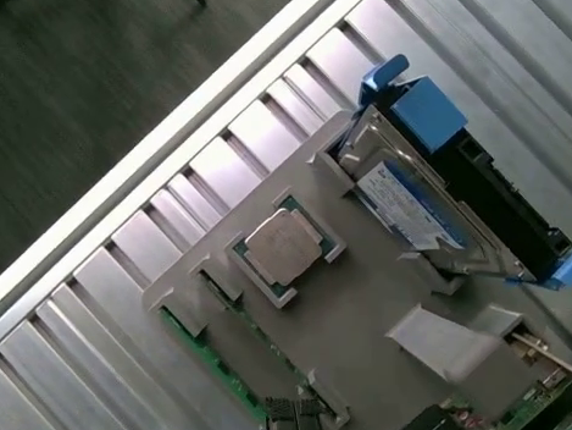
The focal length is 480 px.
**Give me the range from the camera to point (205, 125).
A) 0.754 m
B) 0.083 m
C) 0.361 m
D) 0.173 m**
C

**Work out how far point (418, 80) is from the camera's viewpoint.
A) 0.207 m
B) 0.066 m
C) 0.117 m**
A

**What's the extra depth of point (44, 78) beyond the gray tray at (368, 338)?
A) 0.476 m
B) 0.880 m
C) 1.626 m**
B

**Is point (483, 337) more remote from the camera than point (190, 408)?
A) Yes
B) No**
B

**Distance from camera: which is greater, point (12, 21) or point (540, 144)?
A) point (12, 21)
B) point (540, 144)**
A

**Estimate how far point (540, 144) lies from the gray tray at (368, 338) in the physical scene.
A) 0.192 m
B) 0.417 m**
A

